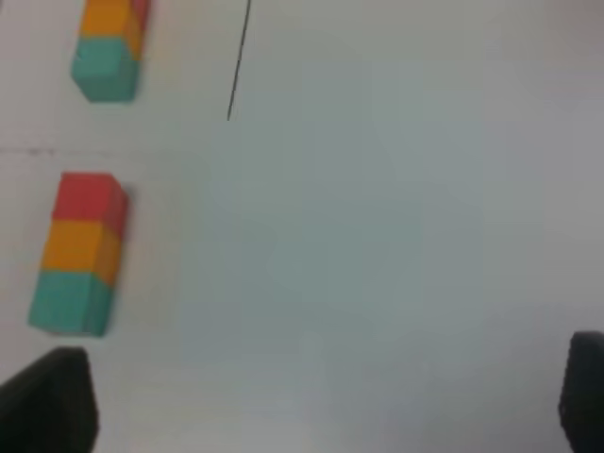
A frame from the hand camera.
<question>What's the actual width across the teal-green block located at (104, 68) (inches)? Round it.</question>
<answer>2 in</answer>
<question>How long is the orange block located at (78, 245) physically (inches)? Round it.</question>
<answer>2 in</answer>
<question>Is the breadth of the orange block located at (78, 245) smaller than 3 in? (yes/no)</question>
<answer>yes</answer>
